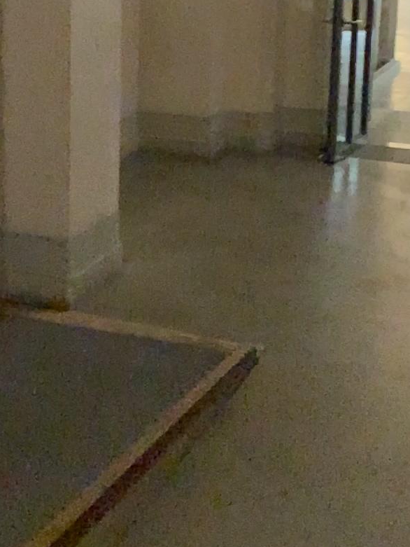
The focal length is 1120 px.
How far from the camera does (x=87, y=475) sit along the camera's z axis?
349 centimetres

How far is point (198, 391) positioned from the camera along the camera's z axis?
421 cm

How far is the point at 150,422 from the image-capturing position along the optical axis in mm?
3898

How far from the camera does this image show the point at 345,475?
390 centimetres

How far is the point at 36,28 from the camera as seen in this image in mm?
4811
